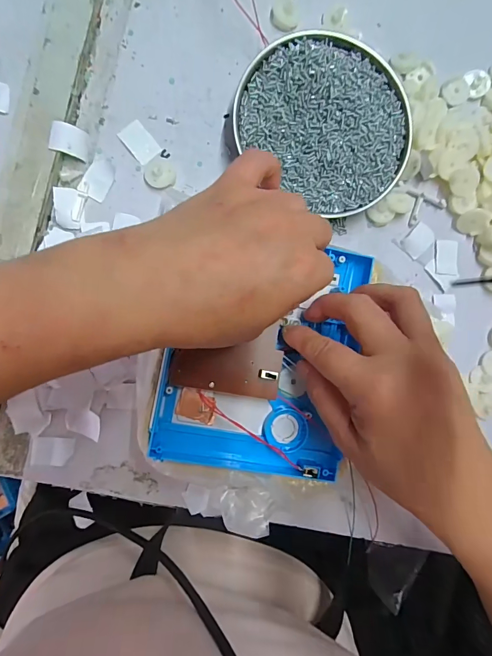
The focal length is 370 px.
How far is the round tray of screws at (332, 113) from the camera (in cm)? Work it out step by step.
Opposite edges: (249, 65), (398, 180)
True size ≈ 14.4 cm
Size in the image = √((398 − 249)² + (180 − 65)²) = 188 px
Depth = focal length × true size ÷ size in the image = 370 × 14.4 ÷ 188 = 28.3 cm
